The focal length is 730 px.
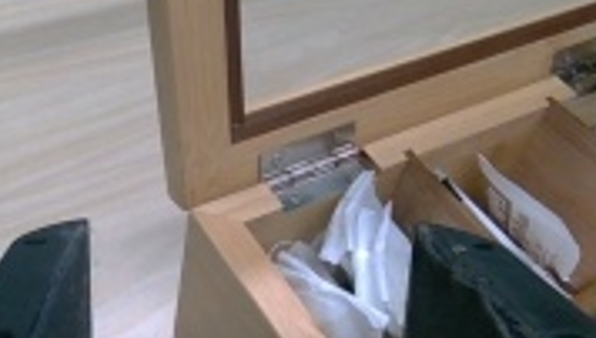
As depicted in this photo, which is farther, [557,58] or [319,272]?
[557,58]

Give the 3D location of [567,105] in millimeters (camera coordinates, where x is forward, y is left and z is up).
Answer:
(299, -101, 23)

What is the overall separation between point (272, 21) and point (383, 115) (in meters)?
0.05

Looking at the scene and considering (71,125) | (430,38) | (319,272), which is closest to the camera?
(319,272)

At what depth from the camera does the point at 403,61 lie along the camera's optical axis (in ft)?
0.86

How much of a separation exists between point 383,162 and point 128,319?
113mm

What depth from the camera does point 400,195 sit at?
25.5cm

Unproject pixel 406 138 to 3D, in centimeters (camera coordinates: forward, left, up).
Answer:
(26.0, -3.6, 1.0)

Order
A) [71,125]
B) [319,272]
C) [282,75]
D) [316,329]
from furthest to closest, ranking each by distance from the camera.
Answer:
[71,125] → [282,75] → [319,272] → [316,329]

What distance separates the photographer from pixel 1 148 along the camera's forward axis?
32.1cm

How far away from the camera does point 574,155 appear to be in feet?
0.93

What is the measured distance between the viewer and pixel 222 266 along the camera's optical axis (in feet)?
0.69

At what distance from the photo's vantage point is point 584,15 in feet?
1.01

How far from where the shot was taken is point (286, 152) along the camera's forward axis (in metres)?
0.24

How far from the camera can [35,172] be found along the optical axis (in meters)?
0.32

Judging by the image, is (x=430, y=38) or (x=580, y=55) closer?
(x=430, y=38)

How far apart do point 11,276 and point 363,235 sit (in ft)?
0.51

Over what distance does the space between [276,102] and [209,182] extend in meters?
0.03

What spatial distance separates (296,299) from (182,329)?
75 mm

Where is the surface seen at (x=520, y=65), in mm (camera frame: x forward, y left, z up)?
(290, -81, 37)

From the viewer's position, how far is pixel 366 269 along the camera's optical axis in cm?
21.6

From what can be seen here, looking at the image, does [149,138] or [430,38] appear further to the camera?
[149,138]

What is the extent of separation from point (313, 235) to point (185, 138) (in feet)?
0.18
